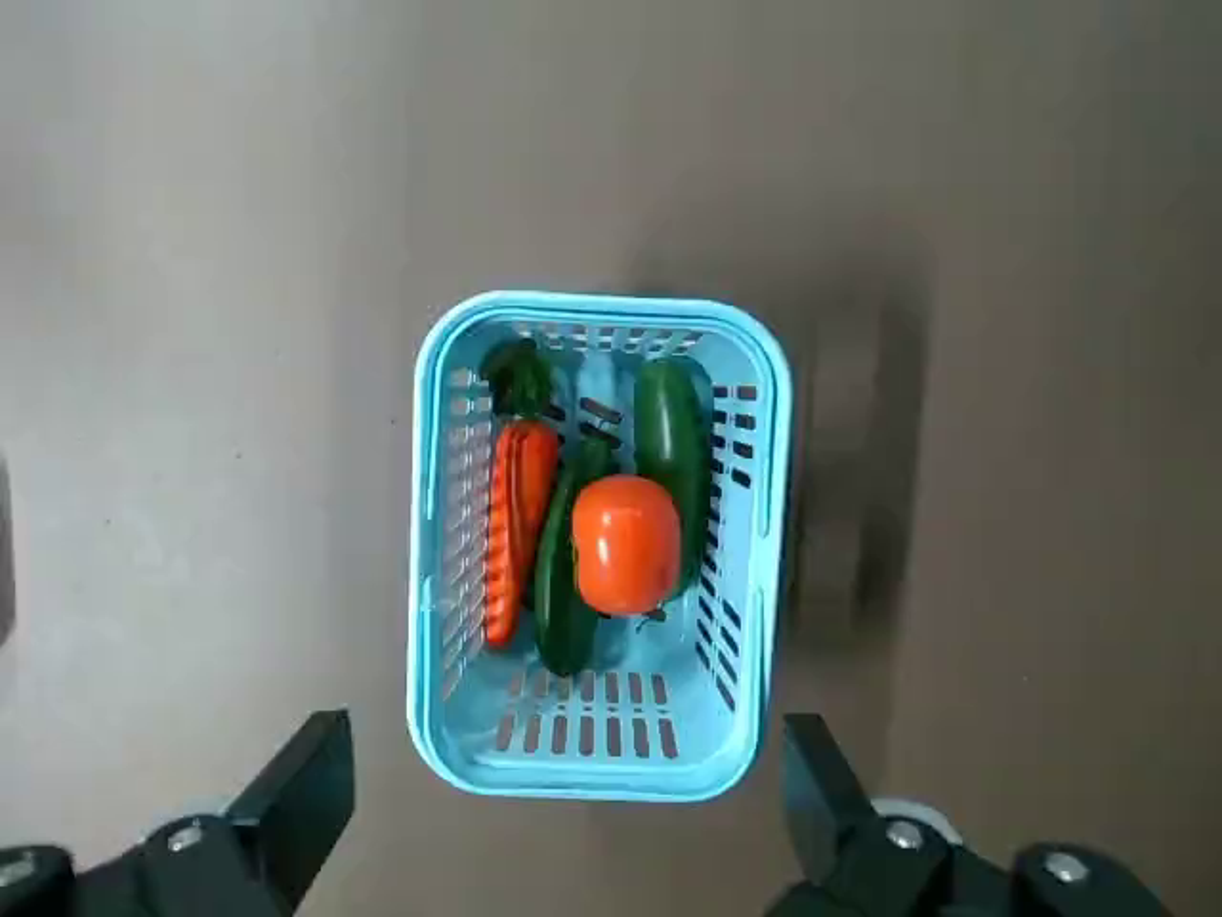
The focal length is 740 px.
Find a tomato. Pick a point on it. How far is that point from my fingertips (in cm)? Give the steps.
Where the fingertips would meet: pixel (572, 720), depth ≈ 15.6 cm
Tomato: pixel (625, 541), depth ≈ 44.6 cm
Ahead = object depth - fingertip depth = 44.6 - 15.6 = 29.0 cm
Right of the fingertips ≈ 1.6 cm
Down from the fingertips ≈ -0.7 cm
Straight-line distance = √(ahead² + right² + down²) = √(29.0² + 1.6² + (-0.7)²) = 29.1 cm
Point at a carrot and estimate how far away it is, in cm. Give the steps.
Location: (518, 512)
Edges: (506, 642), (528, 422)
Size in pixels = √((528 - 506)² + (642 - 422)²) = 221 px
Real size ≈ 16.2 cm
Distance from the camera = focal length × real size / size in pixels = 740 × 16.2 / 221 = 54.2 cm
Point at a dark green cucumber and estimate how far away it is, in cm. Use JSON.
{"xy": [671, 436], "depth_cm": 50.4}
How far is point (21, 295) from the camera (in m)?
0.519
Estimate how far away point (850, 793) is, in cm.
11.2
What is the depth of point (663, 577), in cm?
45.6
